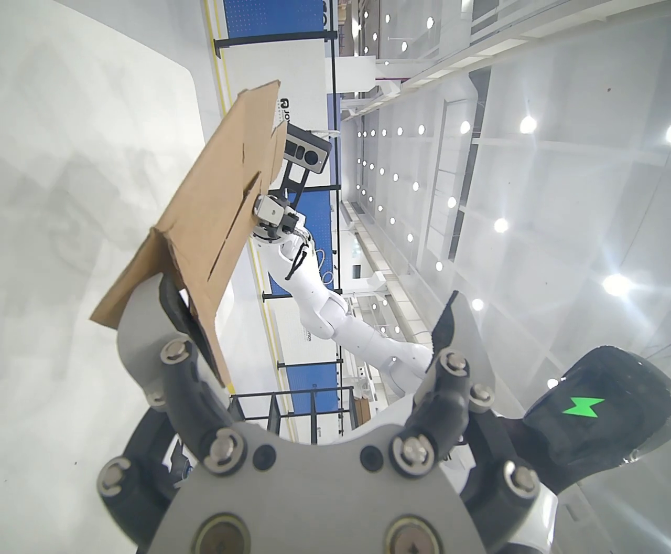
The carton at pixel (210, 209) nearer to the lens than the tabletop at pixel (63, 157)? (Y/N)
Y
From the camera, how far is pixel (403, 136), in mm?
Roughly 5680 millimeters
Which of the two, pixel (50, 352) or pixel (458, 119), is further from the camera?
Pixel (458, 119)
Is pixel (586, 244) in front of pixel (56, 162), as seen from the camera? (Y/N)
N
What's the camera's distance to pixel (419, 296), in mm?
Roughly 5738 millimeters
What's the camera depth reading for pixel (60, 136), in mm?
Roughly 224 millimeters
